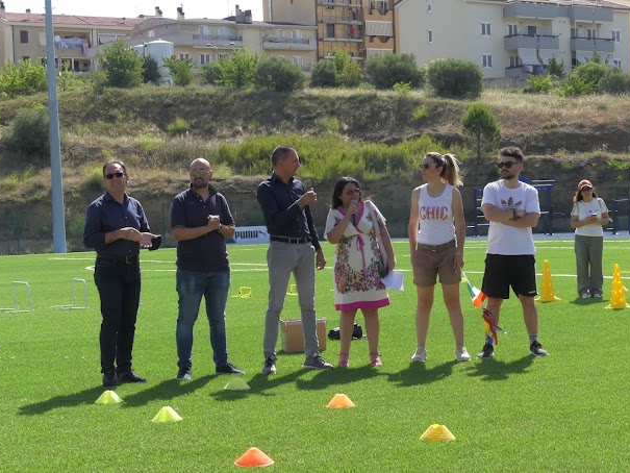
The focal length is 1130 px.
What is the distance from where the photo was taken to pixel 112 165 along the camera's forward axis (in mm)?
10183

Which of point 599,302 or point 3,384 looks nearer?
point 3,384

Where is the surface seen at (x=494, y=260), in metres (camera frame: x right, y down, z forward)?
(1.74, 0.24, 11.01)

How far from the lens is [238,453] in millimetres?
7073

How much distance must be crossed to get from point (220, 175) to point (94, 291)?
3848cm

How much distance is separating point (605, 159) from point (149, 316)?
1920 inches

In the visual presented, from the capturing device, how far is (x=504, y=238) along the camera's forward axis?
10935 millimetres

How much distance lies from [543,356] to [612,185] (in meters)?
48.1

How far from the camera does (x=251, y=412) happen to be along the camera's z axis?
27.8 feet

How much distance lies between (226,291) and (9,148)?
188 ft

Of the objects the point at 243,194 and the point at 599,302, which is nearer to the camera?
the point at 599,302

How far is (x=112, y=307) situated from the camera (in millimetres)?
10120

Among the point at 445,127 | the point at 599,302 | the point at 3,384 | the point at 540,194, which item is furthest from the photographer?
the point at 445,127

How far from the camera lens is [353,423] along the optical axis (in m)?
7.86

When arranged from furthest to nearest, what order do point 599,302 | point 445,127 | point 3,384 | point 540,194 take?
point 445,127
point 540,194
point 599,302
point 3,384

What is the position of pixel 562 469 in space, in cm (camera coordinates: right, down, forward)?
(139, 131, 637)

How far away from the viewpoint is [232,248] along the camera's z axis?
44114 millimetres

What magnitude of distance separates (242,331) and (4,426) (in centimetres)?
616

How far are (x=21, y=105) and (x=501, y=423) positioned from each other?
7328cm

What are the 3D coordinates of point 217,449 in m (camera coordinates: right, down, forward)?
(-0.62, 1.35, 7.21)

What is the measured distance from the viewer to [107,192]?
10.2 m

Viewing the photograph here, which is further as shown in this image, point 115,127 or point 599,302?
point 115,127

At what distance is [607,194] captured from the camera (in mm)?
57475
